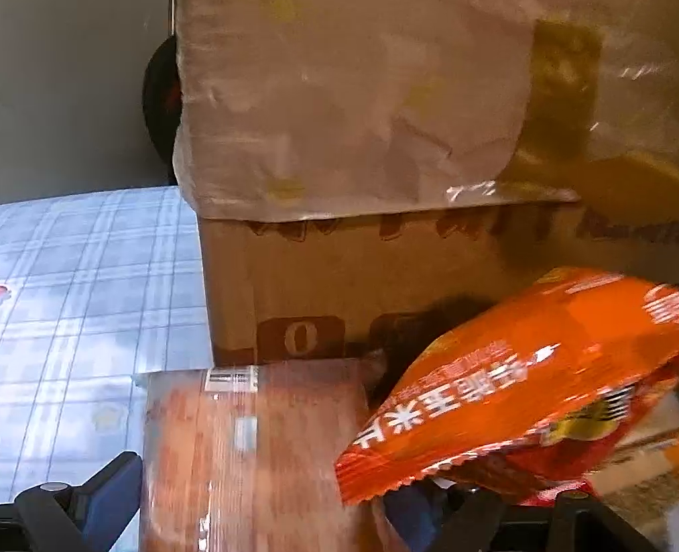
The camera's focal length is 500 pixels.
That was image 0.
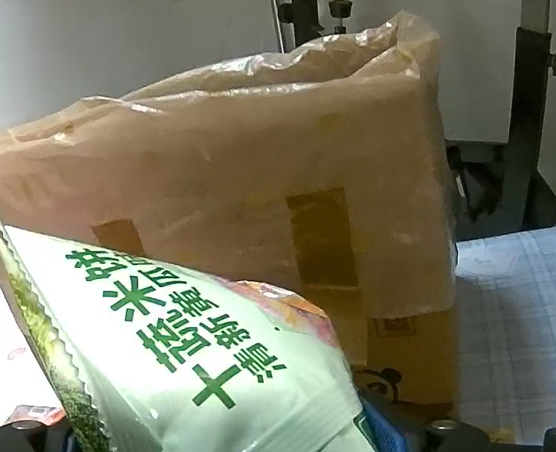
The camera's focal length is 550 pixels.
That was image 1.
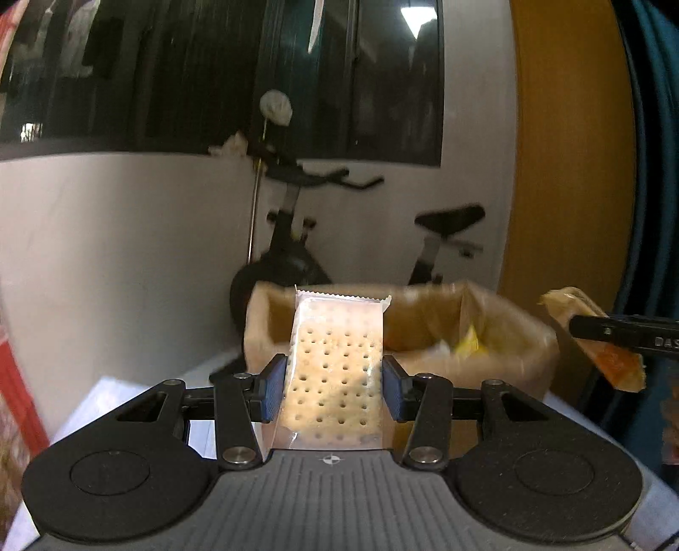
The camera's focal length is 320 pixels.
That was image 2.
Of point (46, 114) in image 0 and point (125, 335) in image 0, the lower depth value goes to point (125, 335) in image 0.
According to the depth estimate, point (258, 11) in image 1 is 161 cm from the camera.
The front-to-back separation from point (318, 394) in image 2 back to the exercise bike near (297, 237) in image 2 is 113 cm.
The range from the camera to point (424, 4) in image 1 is 129 cm.
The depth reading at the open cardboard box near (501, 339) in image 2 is 34 cm.
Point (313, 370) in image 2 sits 14 cm from the camera.
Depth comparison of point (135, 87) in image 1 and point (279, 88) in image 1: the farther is point (135, 87) in image 1.
